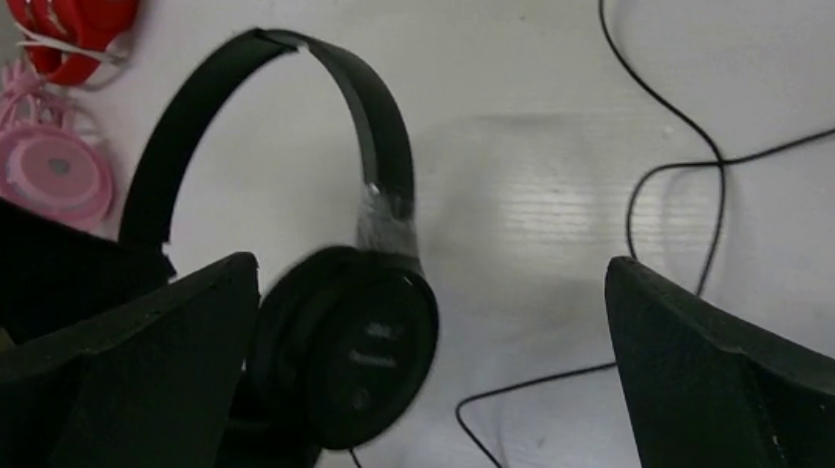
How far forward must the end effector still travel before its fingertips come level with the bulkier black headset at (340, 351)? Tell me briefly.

Roughly 0.3 inches.

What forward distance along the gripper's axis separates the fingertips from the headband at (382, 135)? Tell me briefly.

Roughly 2.9 inches ahead of the tips.

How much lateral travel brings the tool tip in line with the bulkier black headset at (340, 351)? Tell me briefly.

It comes to 1.2 inches to the left.

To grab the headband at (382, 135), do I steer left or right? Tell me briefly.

Easy: left.

